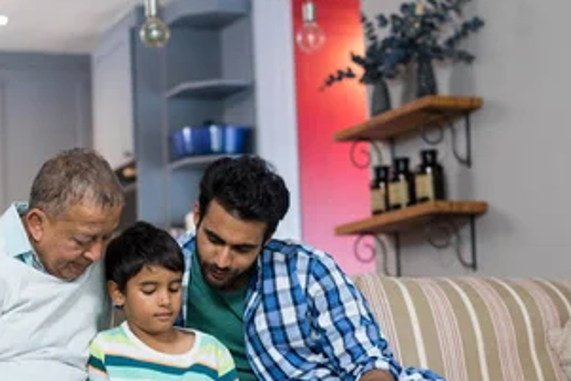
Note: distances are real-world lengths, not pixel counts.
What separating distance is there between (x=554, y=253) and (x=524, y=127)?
18.3 inches

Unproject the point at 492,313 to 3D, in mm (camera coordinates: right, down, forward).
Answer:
(511, 304, 3410)

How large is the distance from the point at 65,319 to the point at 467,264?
2870 mm

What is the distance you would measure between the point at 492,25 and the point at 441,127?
51 centimetres

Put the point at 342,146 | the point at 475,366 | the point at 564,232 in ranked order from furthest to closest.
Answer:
the point at 342,146, the point at 564,232, the point at 475,366

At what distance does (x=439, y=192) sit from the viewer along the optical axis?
207 inches

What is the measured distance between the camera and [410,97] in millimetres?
5577

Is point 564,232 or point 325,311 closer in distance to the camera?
point 325,311

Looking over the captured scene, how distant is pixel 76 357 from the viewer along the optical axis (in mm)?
2588

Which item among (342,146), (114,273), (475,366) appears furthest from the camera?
(342,146)

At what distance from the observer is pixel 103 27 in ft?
26.3

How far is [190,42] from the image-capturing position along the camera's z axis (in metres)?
7.58

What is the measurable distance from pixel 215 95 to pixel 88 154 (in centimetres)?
497

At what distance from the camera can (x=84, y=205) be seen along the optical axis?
8.21 ft

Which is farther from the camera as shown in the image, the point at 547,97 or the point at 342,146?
the point at 342,146

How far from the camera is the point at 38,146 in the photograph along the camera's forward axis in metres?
8.47

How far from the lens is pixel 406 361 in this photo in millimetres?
3248

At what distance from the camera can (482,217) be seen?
517 centimetres

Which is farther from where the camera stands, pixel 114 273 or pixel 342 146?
pixel 342 146

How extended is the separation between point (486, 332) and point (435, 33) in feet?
7.24

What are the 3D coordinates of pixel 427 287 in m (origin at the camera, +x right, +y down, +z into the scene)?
(0.35, 0.24, 3.42)

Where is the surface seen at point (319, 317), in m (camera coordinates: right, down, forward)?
(0.07, 0.26, 2.86)

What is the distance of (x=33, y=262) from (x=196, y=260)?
41 centimetres
